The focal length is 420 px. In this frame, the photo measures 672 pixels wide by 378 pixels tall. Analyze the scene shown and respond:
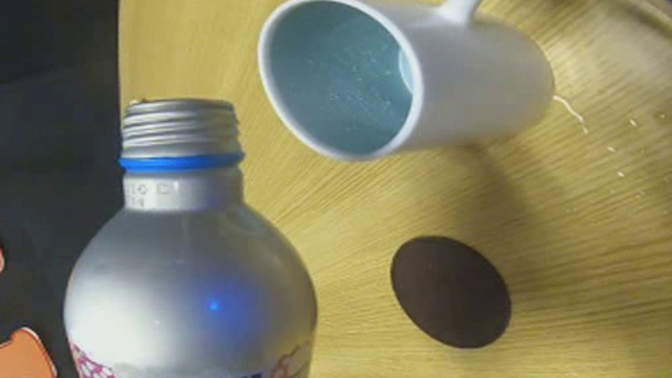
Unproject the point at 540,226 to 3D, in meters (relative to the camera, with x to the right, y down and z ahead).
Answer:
(0.083, 0.011, 0.154)

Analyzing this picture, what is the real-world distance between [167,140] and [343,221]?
0.569 ft

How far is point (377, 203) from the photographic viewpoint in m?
0.223

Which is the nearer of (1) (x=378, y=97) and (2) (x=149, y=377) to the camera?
(2) (x=149, y=377)

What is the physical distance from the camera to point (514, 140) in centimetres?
15.2

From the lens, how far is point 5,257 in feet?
1.608

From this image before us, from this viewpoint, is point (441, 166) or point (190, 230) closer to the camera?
point (190, 230)

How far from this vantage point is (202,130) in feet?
0.288

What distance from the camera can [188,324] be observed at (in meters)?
0.075

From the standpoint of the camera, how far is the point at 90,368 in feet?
0.245

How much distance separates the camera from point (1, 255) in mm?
487

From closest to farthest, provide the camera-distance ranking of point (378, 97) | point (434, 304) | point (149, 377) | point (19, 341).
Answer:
point (149, 377), point (378, 97), point (434, 304), point (19, 341)

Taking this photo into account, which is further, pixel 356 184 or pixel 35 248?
pixel 35 248

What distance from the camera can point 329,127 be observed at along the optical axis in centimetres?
12.6

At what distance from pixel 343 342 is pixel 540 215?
0.668 feet

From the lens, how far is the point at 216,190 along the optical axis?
0.090m

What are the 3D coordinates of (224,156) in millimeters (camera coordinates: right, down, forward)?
(-24, -9, 91)

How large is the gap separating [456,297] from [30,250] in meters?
0.613

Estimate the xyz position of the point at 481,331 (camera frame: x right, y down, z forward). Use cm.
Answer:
(7.7, 7.3, 19.1)

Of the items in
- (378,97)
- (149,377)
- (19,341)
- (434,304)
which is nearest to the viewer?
(149,377)

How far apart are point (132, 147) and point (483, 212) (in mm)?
141

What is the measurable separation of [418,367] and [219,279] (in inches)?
7.99

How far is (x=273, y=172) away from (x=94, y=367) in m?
0.227
